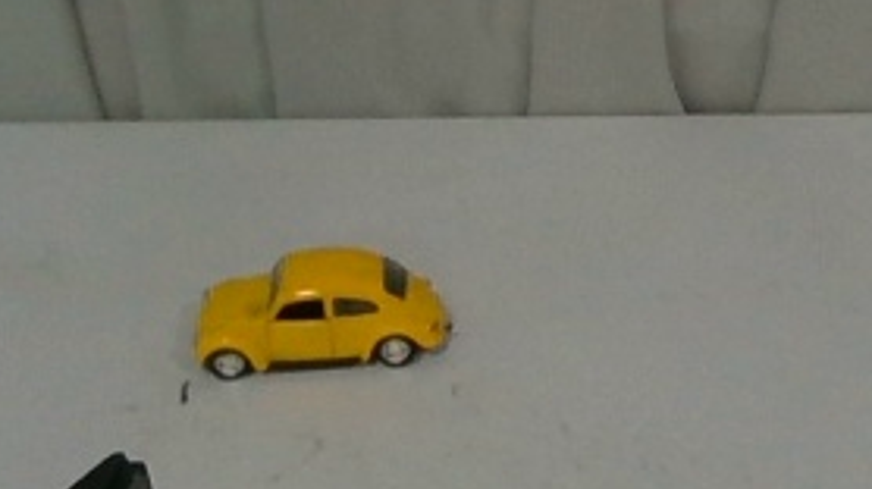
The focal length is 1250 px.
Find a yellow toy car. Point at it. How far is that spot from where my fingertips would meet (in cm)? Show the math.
Where the fingertips would meet: pixel (601, 464), depth ~ 10.0 cm
Yellow toy car: pixel (330, 308), depth ~ 48.5 cm
Forward = object depth - fingertip depth = 48.5 - 10.0 = 38.5 cm
Right of the fingertips ~ -7.5 cm
Down from the fingertips ~ 2.6 cm
Total distance = sqrt(forward**2 + right**2 + down**2) = sqrt(38.5**2 + (-7.5)**2 + 2.6**2) = 39.3 cm
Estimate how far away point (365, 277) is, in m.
0.492
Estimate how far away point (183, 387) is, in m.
0.514
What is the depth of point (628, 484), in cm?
46.6
